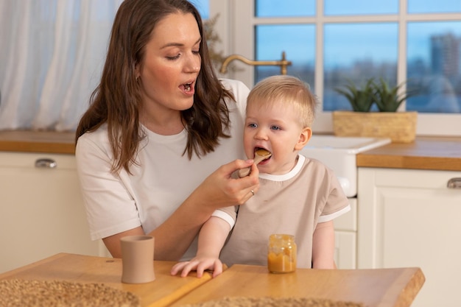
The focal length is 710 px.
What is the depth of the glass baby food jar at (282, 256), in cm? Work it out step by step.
Edge pixels: (282, 234), (282, 273)
True size ≈ 7.4 cm
Size in the image = 273 - 234 = 39 px
Depth = focal length × true size / size in the image = 710 × 7.4 / 39 = 134.7 cm
